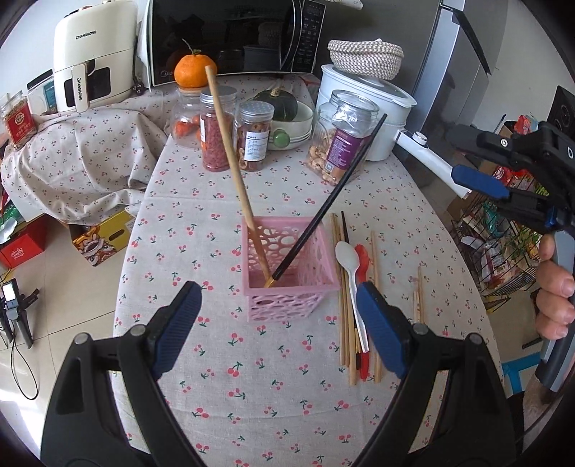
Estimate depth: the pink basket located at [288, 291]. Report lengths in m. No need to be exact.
0.16

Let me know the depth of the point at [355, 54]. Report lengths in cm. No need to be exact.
34

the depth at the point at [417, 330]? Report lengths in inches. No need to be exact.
3

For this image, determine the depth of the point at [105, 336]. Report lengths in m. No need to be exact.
0.40

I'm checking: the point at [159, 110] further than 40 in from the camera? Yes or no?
No.

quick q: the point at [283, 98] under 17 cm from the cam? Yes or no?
No.

